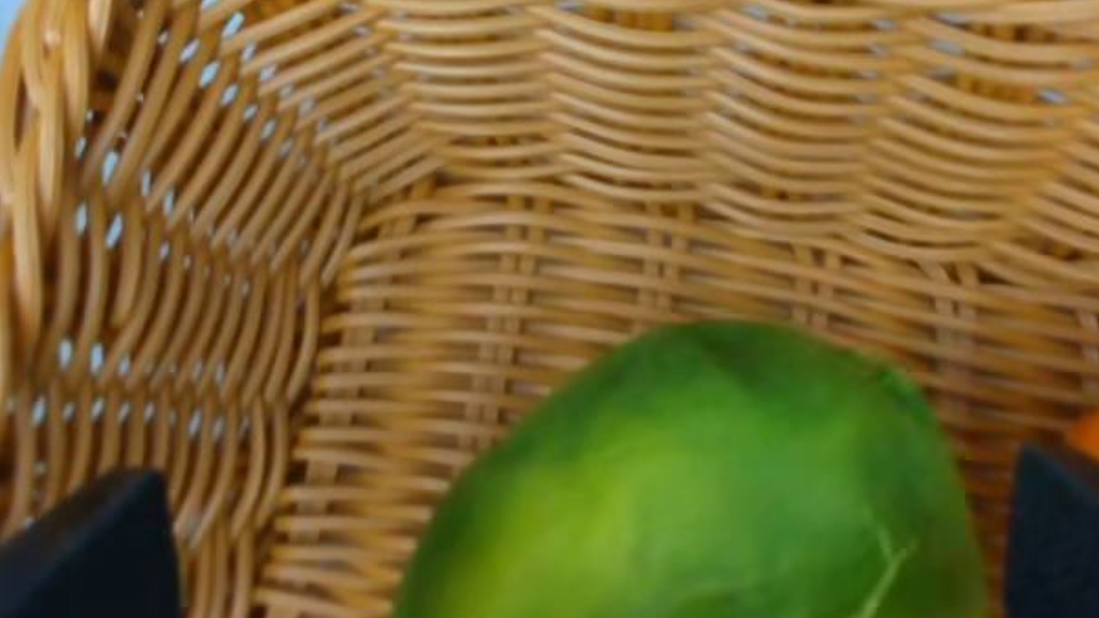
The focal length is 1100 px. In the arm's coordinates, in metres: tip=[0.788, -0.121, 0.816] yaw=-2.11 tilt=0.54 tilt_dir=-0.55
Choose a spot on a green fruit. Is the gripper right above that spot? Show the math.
Green fruit: at (701, 503)
Going straight down, the gripper lands at: (592, 512)
Error right in the image ≈ 0.012 m
Error up in the image ≈ 0.001 m
Image right, in the arm's axes = (cos(yaw), sin(yaw)) = (cos(-2.11), sin(-2.11)) = (-0.513, -0.858)
Image up, in the arm's axes = (-sin(yaw), cos(yaw)) = (0.858, -0.513)
Move = error right × image right + error up × image up = 0.012 × (-0.513, -0.858) + 0.001 × (0.858, -0.513) = (-0.005, -0.011) m
Goal = tip + move = (0.788, -0.121) + (-0.005, -0.011) = (0.783, -0.132) m
Length of the move = √((-0.005)² + (-0.011)²) = 0.012 m
Lined up (within 0.02 m)? 0.012 < 0.02, so yes
